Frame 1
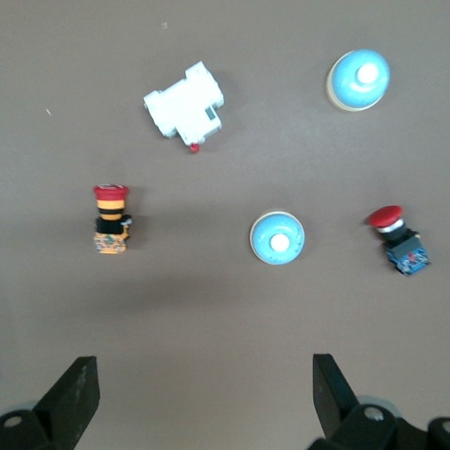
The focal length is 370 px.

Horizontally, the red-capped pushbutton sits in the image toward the right.
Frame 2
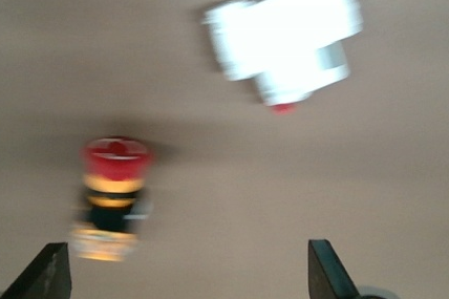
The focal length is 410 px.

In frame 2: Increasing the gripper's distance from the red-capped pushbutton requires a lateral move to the right.
